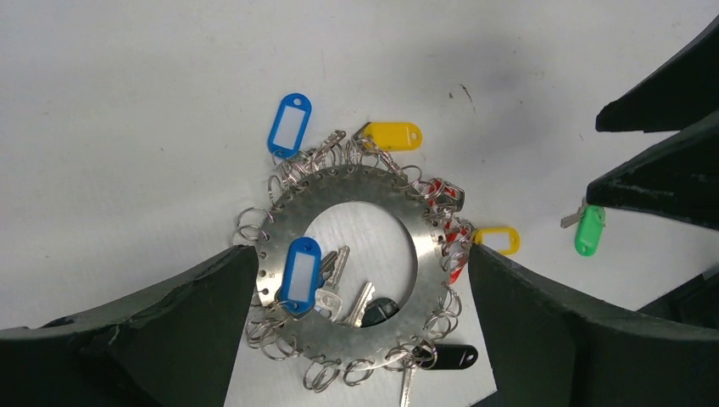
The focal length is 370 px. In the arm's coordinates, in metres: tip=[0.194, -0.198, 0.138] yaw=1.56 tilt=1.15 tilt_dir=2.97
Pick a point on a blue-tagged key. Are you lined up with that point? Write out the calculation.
Blue-tagged key: at (300, 277)
Going straight down, the gripper lands at: (311, 269)
Gap right in the image ≈ -0.007 m
Gap up in the image ≈ -0.006 m
Image right, in the arm's axes = (cos(yaw), sin(yaw)) = (cos(1.56), sin(1.56)) = (0.011, 1.000)
Image up, in the arm's axes = (-sin(yaw), cos(yaw)) = (-1.000, 0.011)
Move = gap right × image right + gap up × image up = -0.007 × (0.011, 1.000) + (-0.006) × (-1.000, 0.011) = (0.006, -0.007) m
Target = tip + move = (0.194, -0.198) + (0.006, -0.007) = (0.200, -0.205) m
Length of the move = √(0.006² + (-0.007)²) = 0.009 m
Lined up (within 0.02 m)? 0.009 < 0.02, so yes
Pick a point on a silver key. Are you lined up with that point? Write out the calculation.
Silver key: at (353, 321)
Going straight down, the gripper lands at: (311, 269)
Gap right in the image ≈ 0.032 m
Gap up in the image ≈ -0.035 m
Image right, in the arm's axes = (cos(yaw), sin(yaw)) = (cos(1.56), sin(1.56)) = (0.011, 1.000)
Image up, in the arm's axes = (-sin(yaw), cos(yaw)) = (-1.000, 0.011)
Move = gap right × image right + gap up × image up = 0.032 × (0.011, 1.000) + (-0.035) × (-1.000, 0.011) = (0.035, 0.032) m
Target = tip + move = (0.194, -0.198) + (0.035, 0.032) = (0.229, -0.166) m
Length of the move = √(0.035² + 0.032²) = 0.047 m
Lined up (within 0.02 m)? 0.047 ≥ 0.02, so no
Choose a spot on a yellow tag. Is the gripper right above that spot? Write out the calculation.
Yellow tag: at (395, 136)
Going straight down, the gripper lands at: (311, 269)
Gap right in the image ≈ 0.060 m
Gap up in the image ≈ 0.102 m
Image right, in the arm's axes = (cos(yaw), sin(yaw)) = (cos(1.56), sin(1.56)) = (0.011, 1.000)
Image up, in the arm's axes = (-sin(yaw), cos(yaw)) = (-1.000, 0.011)
Move = gap right × image right + gap up × image up = 0.060 × (0.011, 1.000) + 0.102 × (-1.000, 0.011) = (-0.101, 0.061) m
Target = tip + move = (0.194, -0.198) + (-0.101, 0.061) = (0.093, -0.137) m
Length of the move = √((-0.101)² + 0.061²) = 0.118 m
Lined up (within 0.02 m)? 0.118 ≥ 0.02, so no
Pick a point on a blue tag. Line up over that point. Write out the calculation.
Blue tag: at (295, 106)
Going straight down, the gripper lands at: (311, 269)
Gap right in the image ≈ -0.016 m
Gap up in the image ≈ 0.116 m
Image right, in the arm's axes = (cos(yaw), sin(yaw)) = (cos(1.56), sin(1.56)) = (0.011, 1.000)
Image up, in the arm's axes = (-sin(yaw), cos(yaw)) = (-1.000, 0.011)
Move = gap right × image right + gap up × image up = -0.016 × (0.011, 1.000) + 0.116 × (-1.000, 0.011) = (-0.116, -0.015) m
Target = tip + move = (0.194, -0.198) + (-0.116, -0.015) = (0.078, -0.213) m
Length of the move = √((-0.116)² + (-0.015)²) = 0.117 m
Lined up before moving (within 0.02 m)? 0.117 ≥ 0.02, so no
